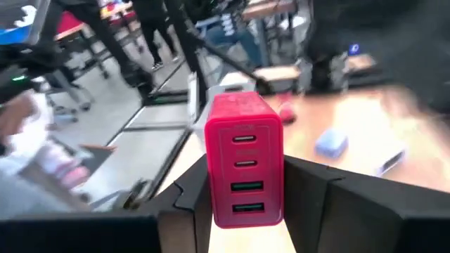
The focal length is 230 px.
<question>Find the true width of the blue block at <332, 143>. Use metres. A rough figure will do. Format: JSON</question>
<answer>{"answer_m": 0.05}</answer>
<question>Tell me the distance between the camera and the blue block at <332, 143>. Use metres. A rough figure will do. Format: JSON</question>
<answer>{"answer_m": 0.44}</answer>
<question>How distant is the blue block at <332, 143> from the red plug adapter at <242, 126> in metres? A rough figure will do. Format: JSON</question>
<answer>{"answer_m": 0.42}</answer>
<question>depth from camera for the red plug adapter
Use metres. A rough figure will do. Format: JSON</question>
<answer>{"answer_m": 0.08}</answer>
